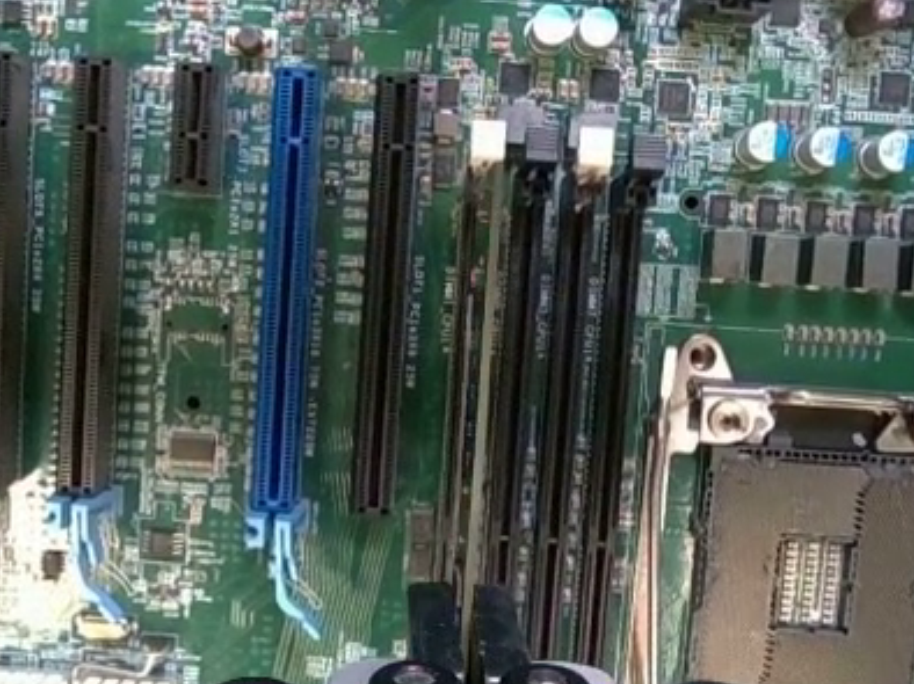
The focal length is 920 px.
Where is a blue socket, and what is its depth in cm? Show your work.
Position in the image: (284, 274)
Endpoints: (274, 516), (300, 64)
Size in the image = sqrt((300 - 274)**2 + (516 - 64)**2) = 453 px
Real size ~ 9.0 cm
Depth = focal length * real size / size in the image = 920 * 9.0 / 453 = 18.3 cm
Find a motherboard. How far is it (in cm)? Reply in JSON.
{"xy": [179, 367], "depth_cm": 19.4}
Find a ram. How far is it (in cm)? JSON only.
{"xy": [474, 367], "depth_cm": 19.1}
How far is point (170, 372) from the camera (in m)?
0.194
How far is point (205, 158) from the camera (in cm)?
18.1
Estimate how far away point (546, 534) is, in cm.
19.3
